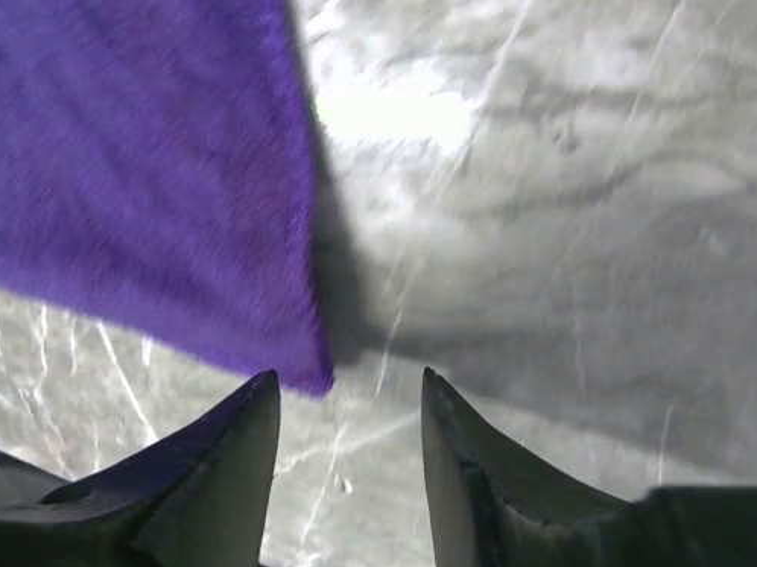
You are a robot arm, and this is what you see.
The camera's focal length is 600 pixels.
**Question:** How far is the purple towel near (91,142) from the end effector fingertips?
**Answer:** 95 mm

